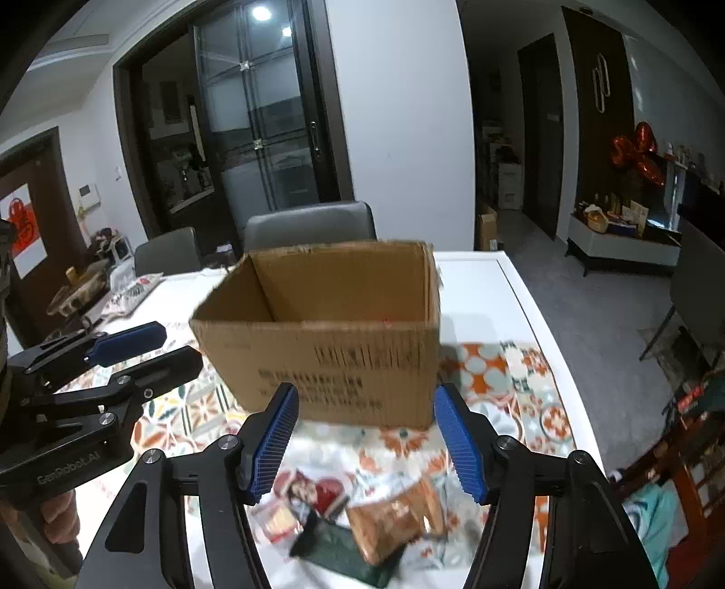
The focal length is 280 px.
(1) Give me the depth of the red-and-white wrapper at pixel x=313, y=492.
Solution: 22 cm
(2) What's the range from the camera to the brown packet at pixel x=394, y=521?
Solution: 18 cm
(3) what is distance of the cardboard box at pixel x=326, y=335 to the camera
Solution: 21 cm
(4) The surface at x=603, y=282 is how far from the camera?
Solution: 163 cm
(5) How far does the camera sit from the surface at x=229, y=349?
Solution: 24 cm
(6) depth of the surface at x=481, y=100
Solution: 281 cm
(7) At what distance from the camera does the surface at x=226, y=256 appear?
Solution: 220 cm
(8) I'd like to know how much farther the surface at x=379, y=151 is than the surface at x=326, y=527 from where the camera is.
Solution: 96 cm
